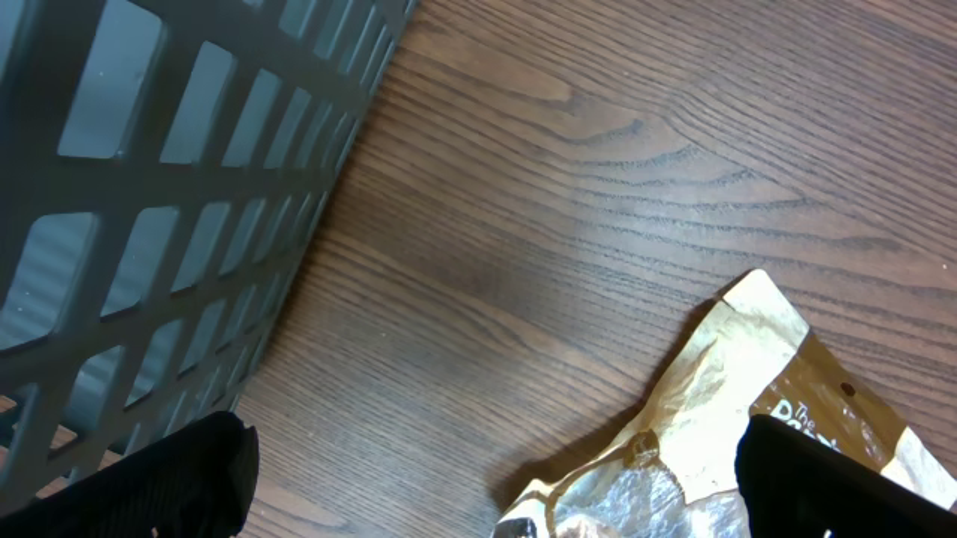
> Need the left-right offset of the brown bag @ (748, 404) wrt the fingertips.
About 13.1 centimetres to the right, I think.
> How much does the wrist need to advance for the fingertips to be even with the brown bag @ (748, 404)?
11.2 centimetres or so.
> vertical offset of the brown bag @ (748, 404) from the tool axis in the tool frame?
Go 9.0 centimetres down.
